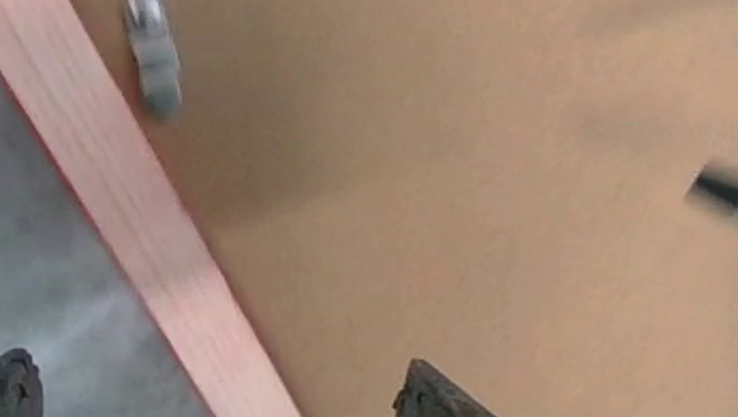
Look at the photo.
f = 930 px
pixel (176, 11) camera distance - 16 centimetres
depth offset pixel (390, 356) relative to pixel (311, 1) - 4 centimetres
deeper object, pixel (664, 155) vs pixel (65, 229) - pixel (664, 155)
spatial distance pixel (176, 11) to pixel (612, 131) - 12 centimetres
